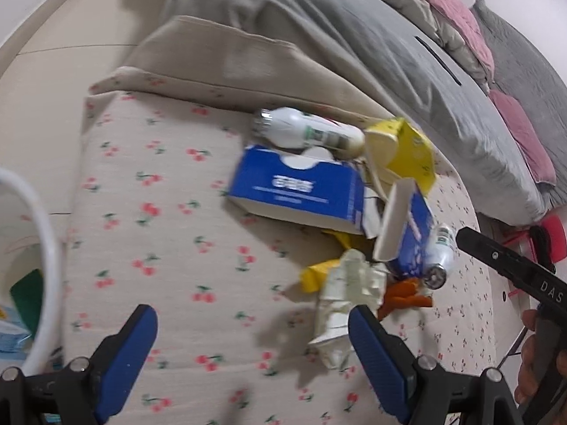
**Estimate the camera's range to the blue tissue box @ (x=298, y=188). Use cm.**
It's roughly 19 centimeters from the lens.

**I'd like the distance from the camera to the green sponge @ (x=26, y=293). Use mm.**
Somewhere near 237 millimeters.

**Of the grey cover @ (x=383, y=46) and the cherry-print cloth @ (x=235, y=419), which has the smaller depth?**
The cherry-print cloth is in front.

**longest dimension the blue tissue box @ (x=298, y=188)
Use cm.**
Maybe 10 centimeters.

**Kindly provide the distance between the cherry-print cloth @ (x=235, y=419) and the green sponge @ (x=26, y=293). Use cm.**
The distance is about 28 centimeters.

